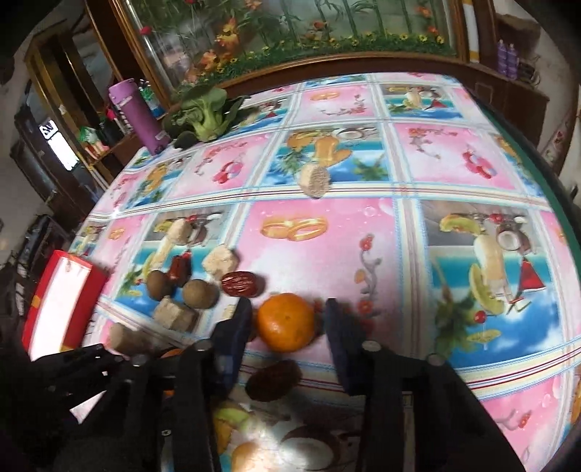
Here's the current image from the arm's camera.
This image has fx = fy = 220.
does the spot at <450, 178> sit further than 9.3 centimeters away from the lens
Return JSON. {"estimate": true}
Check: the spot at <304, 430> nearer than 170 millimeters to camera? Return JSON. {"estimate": true}
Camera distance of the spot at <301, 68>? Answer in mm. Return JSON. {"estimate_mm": 836}
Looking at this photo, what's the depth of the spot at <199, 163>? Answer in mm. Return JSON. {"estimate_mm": 302}
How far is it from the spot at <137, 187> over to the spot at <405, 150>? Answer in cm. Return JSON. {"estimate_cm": 43.4}
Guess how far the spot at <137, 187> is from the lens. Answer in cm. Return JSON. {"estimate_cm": 34.5}
